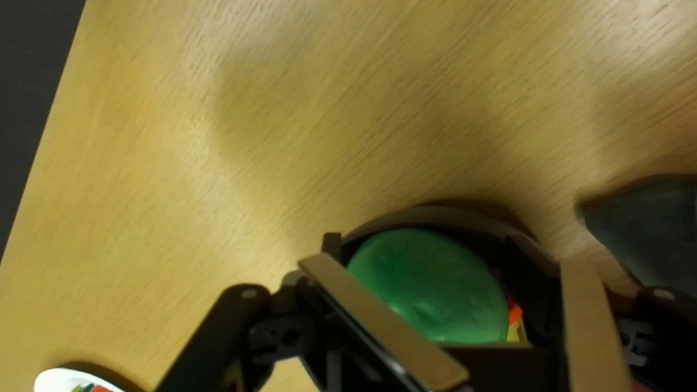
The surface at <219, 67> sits 10.1 inches from the camera.
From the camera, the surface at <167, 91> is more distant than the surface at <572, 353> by 7.6 inches.
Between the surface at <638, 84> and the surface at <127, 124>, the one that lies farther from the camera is the surface at <127, 124>.
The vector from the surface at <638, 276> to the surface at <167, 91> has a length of 12.1 inches.
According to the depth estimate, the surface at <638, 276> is 8.2 inches from the camera.
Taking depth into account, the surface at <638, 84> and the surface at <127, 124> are 12.8 inches apart.
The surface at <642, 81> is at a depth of 7.5 inches.
